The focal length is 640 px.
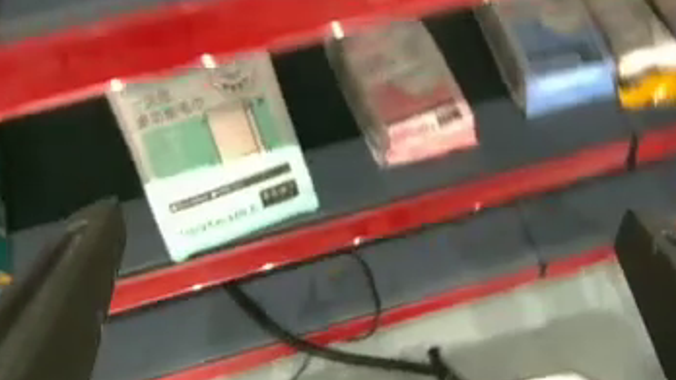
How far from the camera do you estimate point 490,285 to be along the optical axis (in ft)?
3.885

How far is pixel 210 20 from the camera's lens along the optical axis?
36.6cm

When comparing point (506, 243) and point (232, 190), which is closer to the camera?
point (232, 190)

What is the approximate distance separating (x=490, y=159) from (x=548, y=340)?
594 millimetres

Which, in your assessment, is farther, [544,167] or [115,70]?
[544,167]

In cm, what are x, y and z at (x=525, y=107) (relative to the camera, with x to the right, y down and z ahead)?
(23.4, -10.1, 81.1)

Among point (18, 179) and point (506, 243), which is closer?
point (18, 179)

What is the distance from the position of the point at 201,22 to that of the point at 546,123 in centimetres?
57.1

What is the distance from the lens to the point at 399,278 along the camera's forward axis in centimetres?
114.9

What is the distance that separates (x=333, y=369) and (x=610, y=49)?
714 mm

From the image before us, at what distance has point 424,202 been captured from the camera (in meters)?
0.779

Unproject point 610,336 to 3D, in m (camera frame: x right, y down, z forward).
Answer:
(0.545, 0.295, 1.246)

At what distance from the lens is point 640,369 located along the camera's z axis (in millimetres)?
1231

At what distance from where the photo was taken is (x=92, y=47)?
1.168ft

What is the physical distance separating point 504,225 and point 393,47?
51.6 cm

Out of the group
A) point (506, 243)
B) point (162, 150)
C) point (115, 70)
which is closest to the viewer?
point (115, 70)

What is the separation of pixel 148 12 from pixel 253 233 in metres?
0.405

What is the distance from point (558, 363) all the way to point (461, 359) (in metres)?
0.195

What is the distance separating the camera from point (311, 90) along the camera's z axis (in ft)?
2.689

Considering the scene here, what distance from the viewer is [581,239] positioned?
1197 millimetres

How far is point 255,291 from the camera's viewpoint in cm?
111.8

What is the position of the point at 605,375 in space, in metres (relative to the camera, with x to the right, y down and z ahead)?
(0.526, 0.366, 1.220)

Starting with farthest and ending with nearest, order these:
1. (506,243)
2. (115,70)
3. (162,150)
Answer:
(506,243), (162,150), (115,70)
